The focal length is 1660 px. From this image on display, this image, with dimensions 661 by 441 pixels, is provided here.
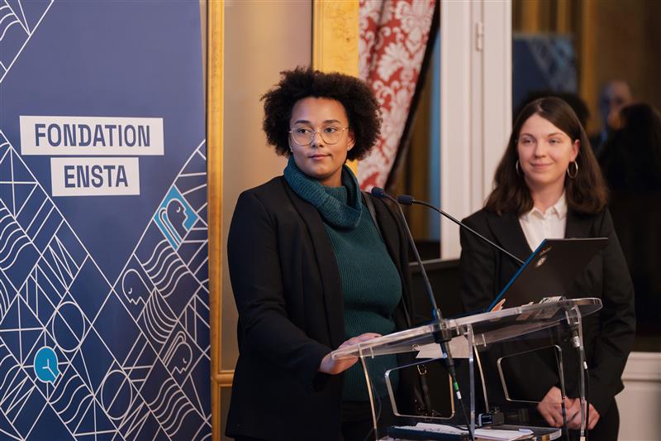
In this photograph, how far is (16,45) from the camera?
17.4 feet

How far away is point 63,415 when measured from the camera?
17.5ft

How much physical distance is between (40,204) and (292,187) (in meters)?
0.91

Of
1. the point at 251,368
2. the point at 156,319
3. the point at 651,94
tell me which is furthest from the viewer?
the point at 651,94

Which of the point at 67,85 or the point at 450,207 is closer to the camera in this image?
the point at 67,85

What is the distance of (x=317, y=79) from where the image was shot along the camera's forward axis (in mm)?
5172

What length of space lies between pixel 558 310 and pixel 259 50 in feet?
9.06

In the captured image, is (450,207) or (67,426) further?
(450,207)

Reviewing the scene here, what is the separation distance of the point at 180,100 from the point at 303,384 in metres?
1.84

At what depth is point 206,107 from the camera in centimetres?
627

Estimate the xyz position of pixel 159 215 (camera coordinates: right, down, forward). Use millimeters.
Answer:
(-582, -17, 5652)

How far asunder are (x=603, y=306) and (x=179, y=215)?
166 cm

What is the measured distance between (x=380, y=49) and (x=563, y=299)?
4.13 m

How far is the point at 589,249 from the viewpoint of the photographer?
4.27m

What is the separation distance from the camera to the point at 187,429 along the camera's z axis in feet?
18.6

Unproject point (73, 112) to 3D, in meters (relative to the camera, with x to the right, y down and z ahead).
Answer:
(-0.84, -0.35, 5.42)

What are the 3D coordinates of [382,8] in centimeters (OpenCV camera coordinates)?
(26, -103, 809)

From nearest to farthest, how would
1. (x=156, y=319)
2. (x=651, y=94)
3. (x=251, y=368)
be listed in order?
(x=251, y=368)
(x=156, y=319)
(x=651, y=94)

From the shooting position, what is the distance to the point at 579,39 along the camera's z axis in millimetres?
8156

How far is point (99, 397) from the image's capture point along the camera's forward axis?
543 cm

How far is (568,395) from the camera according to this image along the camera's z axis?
424cm

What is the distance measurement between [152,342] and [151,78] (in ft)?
2.94

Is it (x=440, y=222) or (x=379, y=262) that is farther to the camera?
(x=440, y=222)
